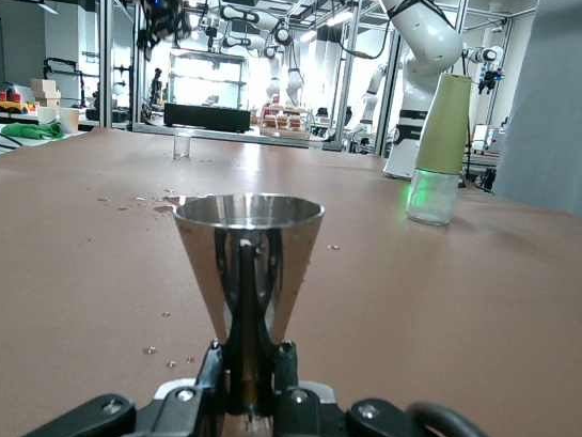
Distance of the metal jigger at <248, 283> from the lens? roughly 114 millimeters
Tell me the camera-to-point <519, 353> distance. roughly 300 millimeters
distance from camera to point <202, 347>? roughly 259 millimeters
